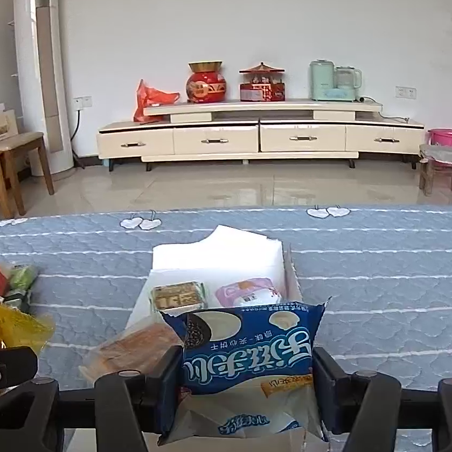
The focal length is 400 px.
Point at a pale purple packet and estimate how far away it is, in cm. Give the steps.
Pixel: (256, 290)
Opposite edges: (215, 295), (277, 290)
Apparent span = √((277 - 215)² + (295 - 290)²) = 62 px
Physical span ≈ 6.5 cm
Distance = focal length · physical span / apparent span = 400 · 6.5 / 62 = 41.9 cm
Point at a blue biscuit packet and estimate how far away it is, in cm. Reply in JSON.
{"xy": [256, 346], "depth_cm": 12.6}
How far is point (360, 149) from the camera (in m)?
2.615
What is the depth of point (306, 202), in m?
2.185
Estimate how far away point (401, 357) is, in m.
0.339
